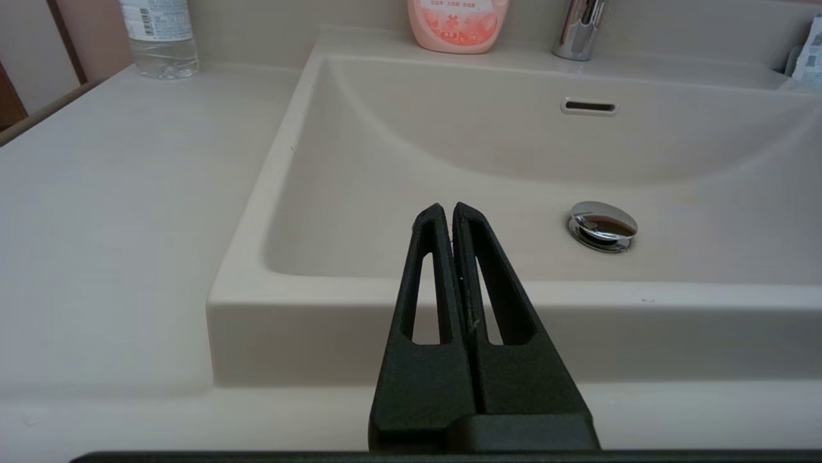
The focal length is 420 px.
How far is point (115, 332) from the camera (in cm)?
21.5
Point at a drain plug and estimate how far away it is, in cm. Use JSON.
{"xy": [603, 224], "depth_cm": 43.0}
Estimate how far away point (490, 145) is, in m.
0.48
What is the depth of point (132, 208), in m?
0.29
